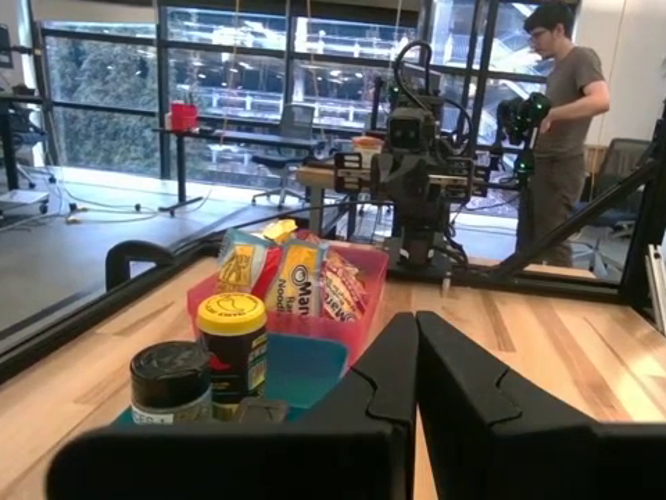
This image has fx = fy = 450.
distance from the point at (50, 71) to the point at (194, 150) in feet?

5.4 feet

how far away is the point at (271, 124) from the camera in this shot
Measure in feet.

14.9 feet

Distance from camera: which is greater, the point at (326, 231) or the point at (50, 71)?

the point at (50, 71)

What distance is the point at (275, 50) from the camera at in feet?

14.4 feet

From this vantage point, how far off is the point at (564, 234) in feet?

2.2 feet

Give me the range from the camera to the point at (194, 150). Measure in feet.

15.5 feet

